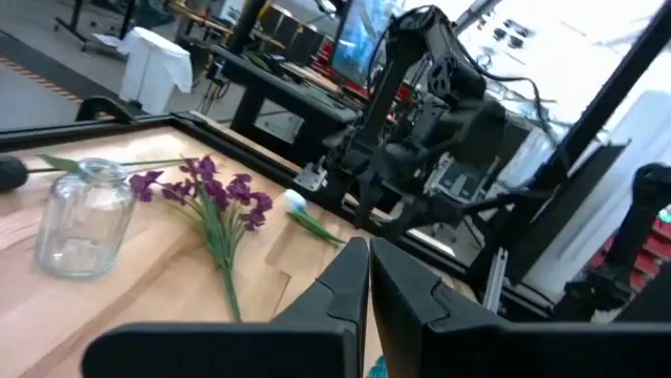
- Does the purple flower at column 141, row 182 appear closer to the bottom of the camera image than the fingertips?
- No.
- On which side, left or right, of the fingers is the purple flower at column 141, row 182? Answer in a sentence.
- Horizontally, the purple flower at column 141, row 182 is offset from the gripper to the left.
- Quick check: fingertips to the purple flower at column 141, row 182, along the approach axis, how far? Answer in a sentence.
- For the fingertips to be even with the purple flower at column 141, row 182, the arm must advance 323 mm.
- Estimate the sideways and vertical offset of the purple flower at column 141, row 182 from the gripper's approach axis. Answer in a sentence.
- In the gripper's frame, pointing the fingers straight at the purple flower at column 141, row 182 calls for a shift of 270 mm left and 83 mm down.
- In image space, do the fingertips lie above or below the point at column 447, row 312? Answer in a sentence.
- In the picture, the fingertips are above the point at column 447, row 312.
